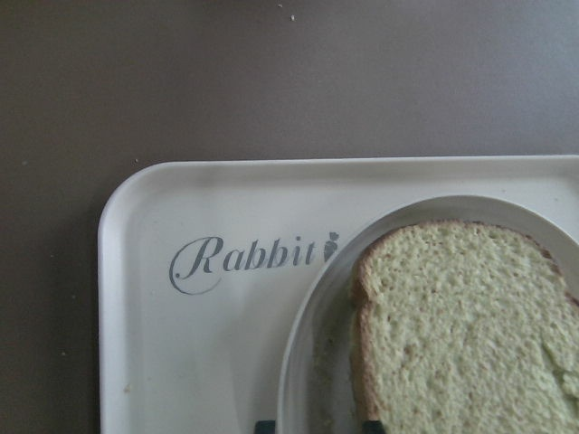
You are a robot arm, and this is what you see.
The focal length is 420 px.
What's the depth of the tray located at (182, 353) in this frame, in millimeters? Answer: about 195 millimeters
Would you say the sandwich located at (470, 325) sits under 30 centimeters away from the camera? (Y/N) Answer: Y
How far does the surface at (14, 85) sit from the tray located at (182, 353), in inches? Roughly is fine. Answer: about 6 inches
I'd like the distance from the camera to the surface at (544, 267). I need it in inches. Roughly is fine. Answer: about 8 inches
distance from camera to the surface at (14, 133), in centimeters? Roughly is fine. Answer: about 20 centimeters
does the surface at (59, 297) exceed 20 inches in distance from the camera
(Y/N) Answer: N
